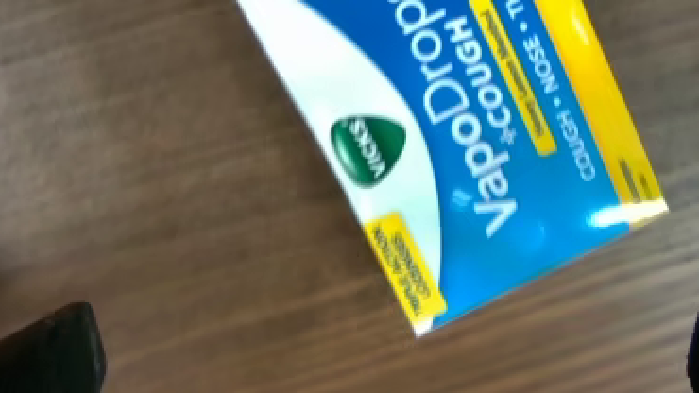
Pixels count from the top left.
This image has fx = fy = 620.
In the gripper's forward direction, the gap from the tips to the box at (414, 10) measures 8.0 centimeters.
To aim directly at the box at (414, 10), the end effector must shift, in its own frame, up.
